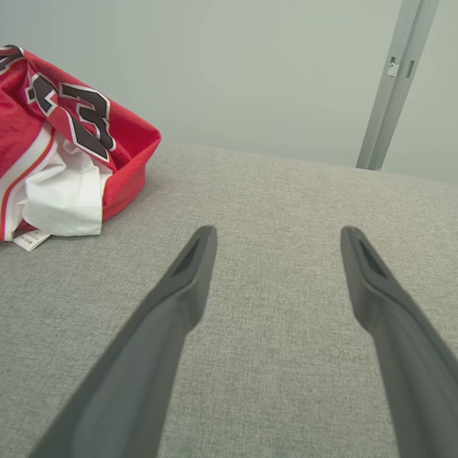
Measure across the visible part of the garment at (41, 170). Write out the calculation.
True size: about 13.6 cm
Edges: (7, 240), (84, 85)
Apparent size = sqrt((84 - 7)^2 + (240 - 85)^2) = 173 px
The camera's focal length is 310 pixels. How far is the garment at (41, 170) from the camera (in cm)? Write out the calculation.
Depth = focal length * true size / apparent size = 310 * 13.6 / 173 = 24.4 cm
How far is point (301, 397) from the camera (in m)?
0.172
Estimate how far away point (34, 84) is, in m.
0.223
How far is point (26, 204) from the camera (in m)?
0.224
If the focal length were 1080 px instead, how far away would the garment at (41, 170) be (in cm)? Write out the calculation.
Depth = focal length * true size / apparent size = 1080 * 13.6 / 173 = 84.9 cm
